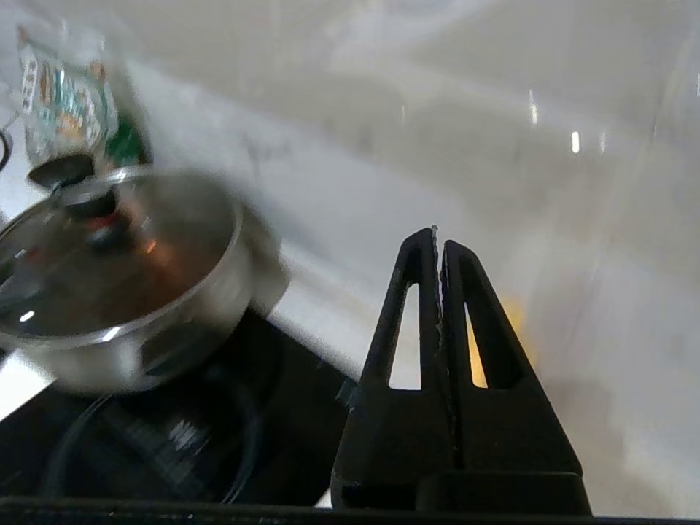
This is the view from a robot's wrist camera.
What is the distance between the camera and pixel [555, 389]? 41.0 cm
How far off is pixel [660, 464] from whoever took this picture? 37.0 cm
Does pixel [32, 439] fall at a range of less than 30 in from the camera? yes
